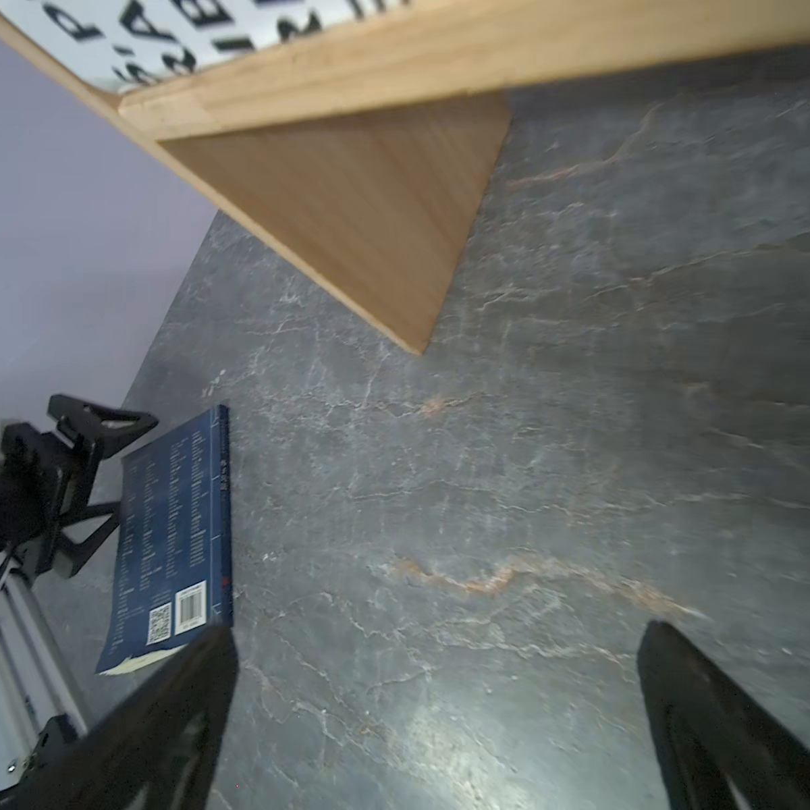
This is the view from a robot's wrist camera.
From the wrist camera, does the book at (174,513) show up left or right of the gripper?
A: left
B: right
A
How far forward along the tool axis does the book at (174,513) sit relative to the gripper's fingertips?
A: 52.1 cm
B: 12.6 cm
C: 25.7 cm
C
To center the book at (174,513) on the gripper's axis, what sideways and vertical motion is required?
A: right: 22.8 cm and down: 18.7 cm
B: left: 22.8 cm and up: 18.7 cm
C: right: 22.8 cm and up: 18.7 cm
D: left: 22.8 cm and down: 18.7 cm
D
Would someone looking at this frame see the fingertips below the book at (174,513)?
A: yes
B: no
A
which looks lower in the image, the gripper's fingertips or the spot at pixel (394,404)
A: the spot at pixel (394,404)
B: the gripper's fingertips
B
